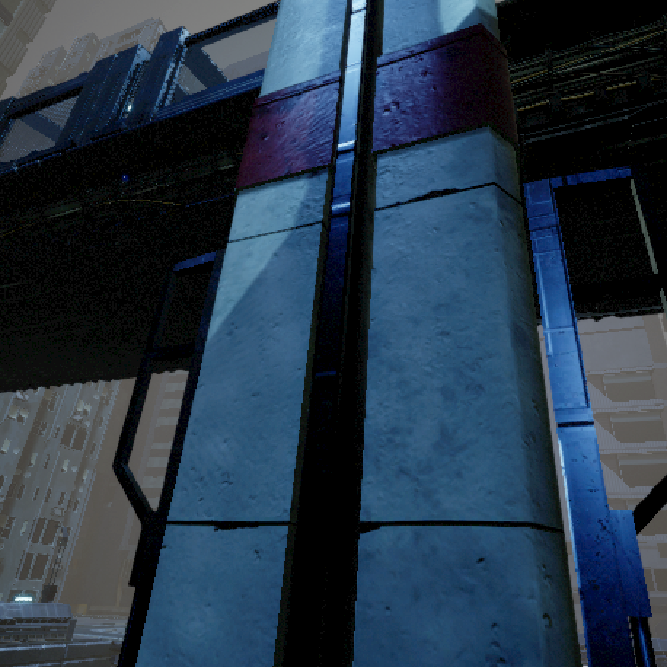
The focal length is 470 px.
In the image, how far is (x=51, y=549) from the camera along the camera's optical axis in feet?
138

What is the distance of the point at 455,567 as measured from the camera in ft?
6.19

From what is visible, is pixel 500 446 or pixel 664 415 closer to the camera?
pixel 500 446

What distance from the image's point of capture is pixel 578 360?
2.46 meters

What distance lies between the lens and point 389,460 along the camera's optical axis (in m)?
2.24

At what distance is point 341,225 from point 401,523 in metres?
1.84

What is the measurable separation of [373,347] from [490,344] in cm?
63

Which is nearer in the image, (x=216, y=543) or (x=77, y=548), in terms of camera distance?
(x=216, y=543)

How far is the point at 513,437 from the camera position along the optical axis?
6.83 ft

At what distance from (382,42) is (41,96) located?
871 centimetres

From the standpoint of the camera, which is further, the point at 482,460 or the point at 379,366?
the point at 379,366

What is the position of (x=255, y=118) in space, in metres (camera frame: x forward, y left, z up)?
(4.22, 0.65, 1.79)

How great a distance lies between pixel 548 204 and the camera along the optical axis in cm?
306

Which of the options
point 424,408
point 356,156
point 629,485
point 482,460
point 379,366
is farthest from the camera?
point 629,485

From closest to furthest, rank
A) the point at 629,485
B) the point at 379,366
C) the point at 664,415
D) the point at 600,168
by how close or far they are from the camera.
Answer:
1. the point at 379,366
2. the point at 600,168
3. the point at 629,485
4. the point at 664,415

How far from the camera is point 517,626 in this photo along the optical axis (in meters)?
1.69

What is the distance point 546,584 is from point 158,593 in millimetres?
1904

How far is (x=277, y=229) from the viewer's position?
11.3 ft

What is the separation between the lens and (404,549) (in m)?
2.00

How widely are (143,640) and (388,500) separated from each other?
143cm

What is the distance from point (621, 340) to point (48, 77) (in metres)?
90.8

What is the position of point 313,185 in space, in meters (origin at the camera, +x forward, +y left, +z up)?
(3.54, 0.13, 1.05)

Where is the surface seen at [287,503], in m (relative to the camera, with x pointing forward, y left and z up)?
(2.33, 0.23, -0.88)
